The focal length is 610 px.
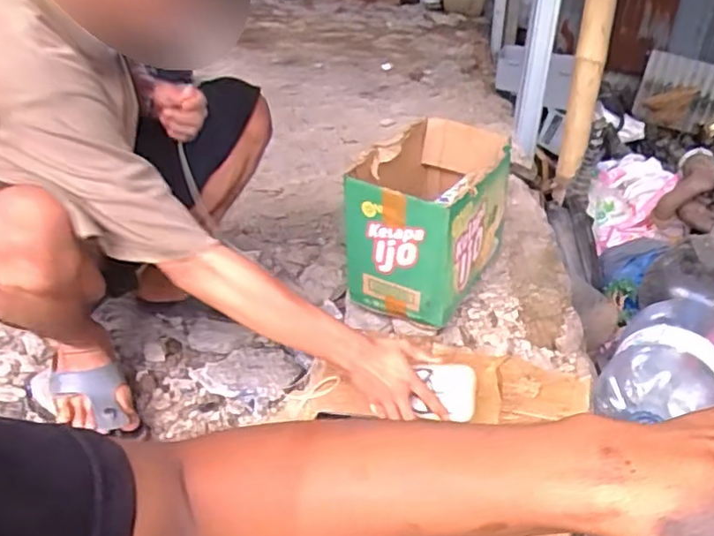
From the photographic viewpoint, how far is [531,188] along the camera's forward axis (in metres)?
1.81

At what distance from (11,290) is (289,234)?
0.82m

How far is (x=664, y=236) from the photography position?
1.90 meters

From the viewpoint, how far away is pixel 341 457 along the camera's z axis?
0.992 ft

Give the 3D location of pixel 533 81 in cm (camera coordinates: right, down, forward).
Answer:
(56.8, -58.6, 193.7)

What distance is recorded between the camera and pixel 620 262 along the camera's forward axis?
1763mm

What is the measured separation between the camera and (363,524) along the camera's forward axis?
0.29 m

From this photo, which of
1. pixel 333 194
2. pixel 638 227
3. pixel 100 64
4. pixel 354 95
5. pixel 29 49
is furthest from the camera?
pixel 354 95

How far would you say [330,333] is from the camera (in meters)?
0.81

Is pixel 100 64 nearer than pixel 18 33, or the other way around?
pixel 18 33

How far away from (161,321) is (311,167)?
30.02 inches

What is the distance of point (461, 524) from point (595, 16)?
6.085 ft

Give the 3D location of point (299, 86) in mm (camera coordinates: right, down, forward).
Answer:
(-176, -619, 2296)

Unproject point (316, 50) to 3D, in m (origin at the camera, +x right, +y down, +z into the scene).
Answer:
(-0.141, -0.901, 2.780)

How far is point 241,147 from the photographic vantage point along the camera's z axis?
1128 millimetres

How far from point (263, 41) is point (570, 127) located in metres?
1.30

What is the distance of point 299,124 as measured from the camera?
206.9 centimetres

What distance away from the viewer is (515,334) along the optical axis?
48.56 inches

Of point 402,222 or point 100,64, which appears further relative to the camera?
point 402,222

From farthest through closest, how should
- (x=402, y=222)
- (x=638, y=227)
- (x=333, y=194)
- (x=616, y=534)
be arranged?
(x=638, y=227) → (x=333, y=194) → (x=402, y=222) → (x=616, y=534)

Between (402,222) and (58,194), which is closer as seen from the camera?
(58,194)

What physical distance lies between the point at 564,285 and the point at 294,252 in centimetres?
63.1

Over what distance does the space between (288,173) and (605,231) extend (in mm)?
1044
